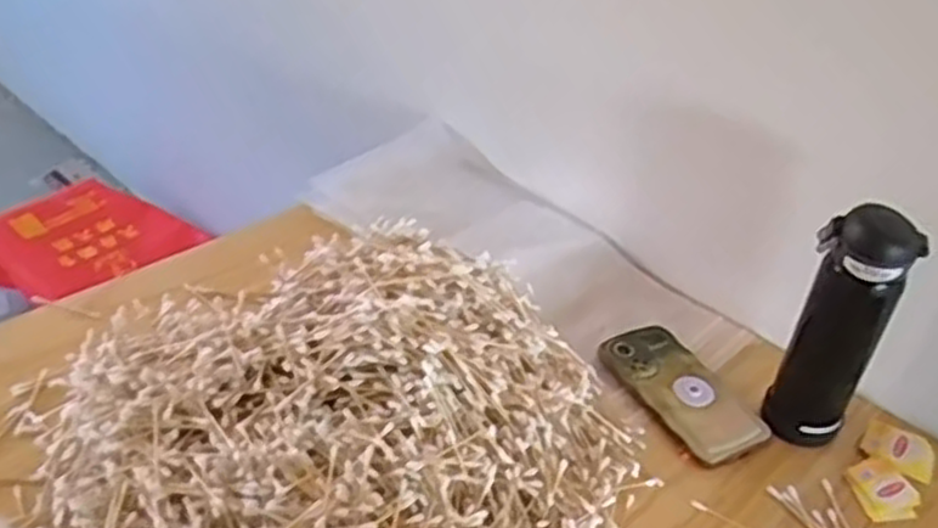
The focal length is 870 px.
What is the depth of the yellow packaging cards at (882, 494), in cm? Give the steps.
Edge pixels: (863, 459), (905, 520)
Actual size parallel to the image plane ~ 6.1 cm
Apparent size = sqrt((905 - 863)**2 + (520 - 459)**2) = 74 px
Distance from the camera = focal length * actual size / apparent size = 870 * 6.1 / 74 = 71.7 cm
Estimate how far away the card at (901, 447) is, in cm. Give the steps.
Edge pixels: (864, 432), (934, 467)
Actual size parallel to the image plane ~ 6.8 cm
Apparent size = sqrt((934 - 864)**2 + (467 - 432)**2) = 78 px
Distance from the camera = focal length * actual size / apparent size = 870 * 6.8 / 78 = 75.8 cm
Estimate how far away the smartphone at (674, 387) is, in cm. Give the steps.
Edge pixels: (621, 333), (743, 453)
Actual size parallel to the image plane ~ 15.3 cm
Apparent size = sqrt((743 - 621)**2 + (453 - 333)**2) = 171 px
Distance from the camera = focal length * actual size / apparent size = 870 * 15.3 / 171 = 77.8 cm
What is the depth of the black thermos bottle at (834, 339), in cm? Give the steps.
Edge pixels: (890, 207), (775, 435)
Actual size parallel to the image plane ~ 20.6 cm
Apparent size = sqrt((890 - 775)**2 + (435 - 207)**2) = 255 px
Distance from the camera = focal length * actual size / apparent size = 870 * 20.6 / 255 = 70.3 cm
